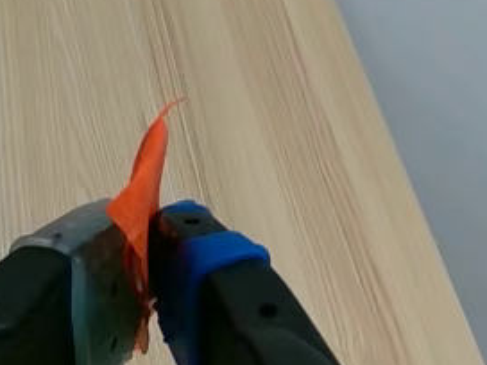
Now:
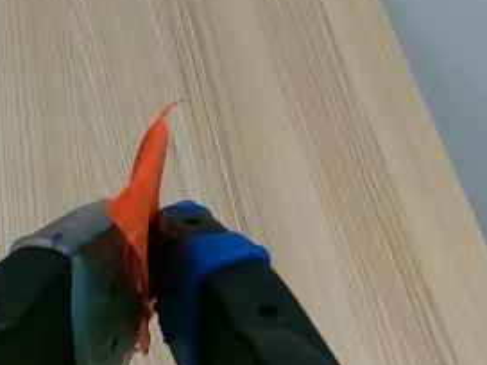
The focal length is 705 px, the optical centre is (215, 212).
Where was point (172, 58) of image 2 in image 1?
[146, 49]
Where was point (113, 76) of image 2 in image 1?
[90, 62]
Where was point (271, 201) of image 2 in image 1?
[234, 184]
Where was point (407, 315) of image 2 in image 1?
[356, 293]
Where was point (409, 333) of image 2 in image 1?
[358, 309]
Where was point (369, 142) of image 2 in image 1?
[325, 136]
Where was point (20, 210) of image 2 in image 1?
[1, 179]
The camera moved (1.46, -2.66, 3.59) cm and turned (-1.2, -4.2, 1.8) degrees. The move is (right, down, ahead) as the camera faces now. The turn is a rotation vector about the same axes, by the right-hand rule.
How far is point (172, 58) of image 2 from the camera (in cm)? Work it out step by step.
Match in image 1: (146, 49)
Lens distortion: small
With the camera's turn undone = (146, 49) rotated by (1.2, 4.2, -1.8) degrees = (192, 36)
Disparity in y = 36 - 58 = -22 px
Pixels from centre = 36 - 212 = -176 px
Depth = (focal length * move down - pixels from centre * move ahead) / disparity = (705 * (-2.66) - (-176) * 3.59) / (-22) = (-1875.3 - (-631.84)) / (-22) = -1243.46 / (-22) = 56.5 cm
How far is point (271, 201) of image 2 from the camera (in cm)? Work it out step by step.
Match in image 1: (234, 184)
Lens distortion: small
With the camera's turn undone = (234, 184) rotated by (1.2, 4.2, -1.8) degrees = (285, 168)
Disparity in y = 168 - 201 = -33 px
Pixels from centre = 168 - 212 = -44 px
Depth = (focal length * move down - pixels from centre * move ahead) / disparity = (705 * (-2.66) - (-44) * 3.59) / (-33) = (-1875.3 - (-157.96)) / (-33) = -1717.34 / (-33) = 52.0 cm
